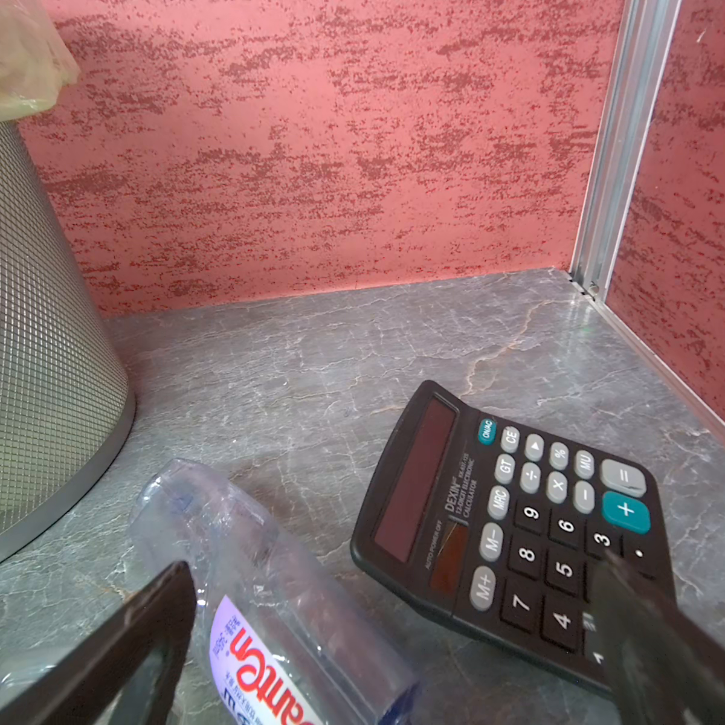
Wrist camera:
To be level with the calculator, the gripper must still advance nine centimetres.
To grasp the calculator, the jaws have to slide right.
